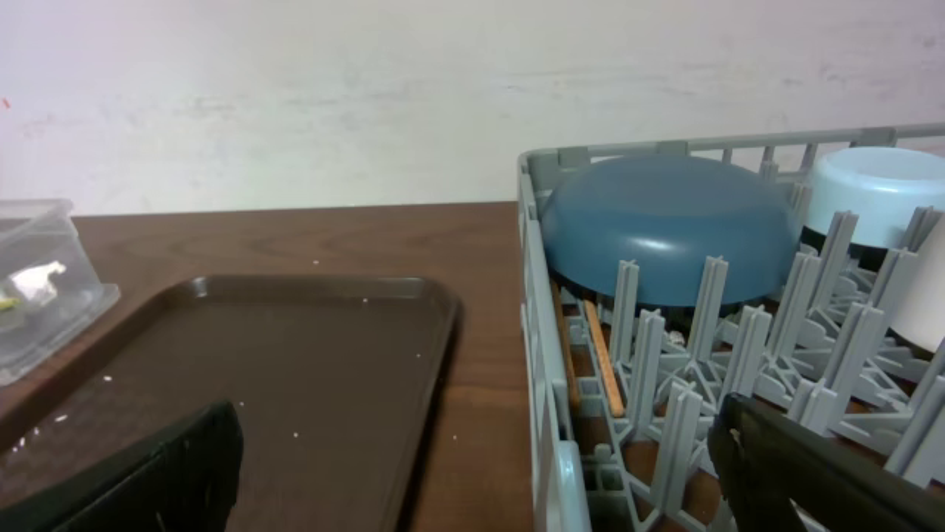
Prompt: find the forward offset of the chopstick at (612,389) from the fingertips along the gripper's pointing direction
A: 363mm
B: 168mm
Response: B: 168mm

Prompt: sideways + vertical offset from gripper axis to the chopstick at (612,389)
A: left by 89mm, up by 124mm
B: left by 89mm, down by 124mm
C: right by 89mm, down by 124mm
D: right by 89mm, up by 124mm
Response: C: right by 89mm, down by 124mm

